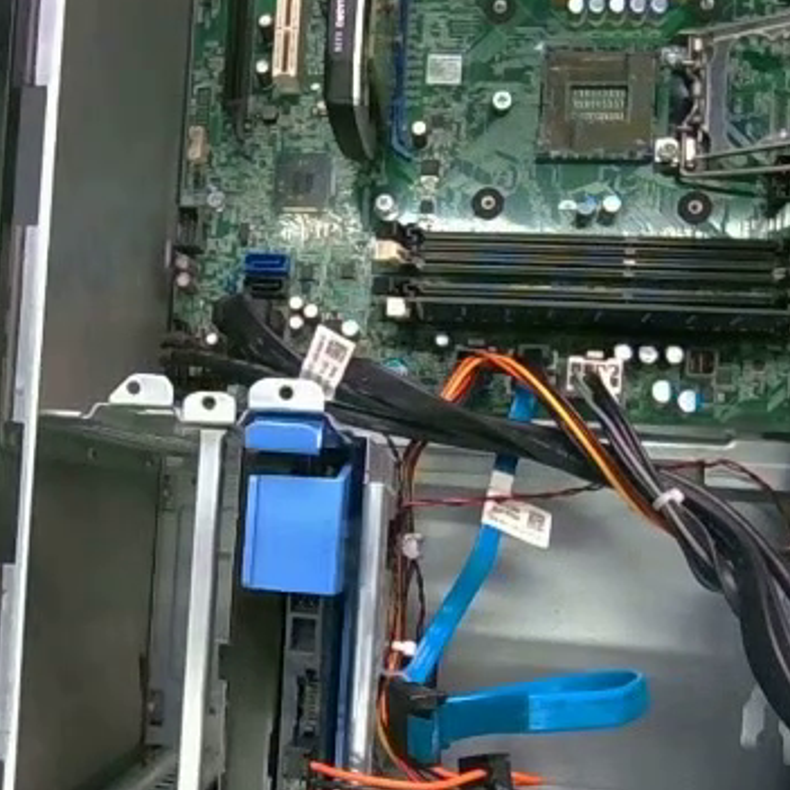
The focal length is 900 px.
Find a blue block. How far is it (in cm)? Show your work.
Location: (298, 514)
Edges: (292, 594), (299, 477)
Span in pixels = sqrt((299 - 292)**2 + (594 - 477)**2) = 117 px
Physical span ~ 2.7 cm
Distance = focal length * physical span / span in pixels = 900 * 2.7 / 117 = 20.8 cm
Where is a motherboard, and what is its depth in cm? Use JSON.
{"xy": [442, 154], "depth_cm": 34.1}
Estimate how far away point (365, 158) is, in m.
0.320
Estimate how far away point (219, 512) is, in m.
0.212
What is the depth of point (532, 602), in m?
0.353
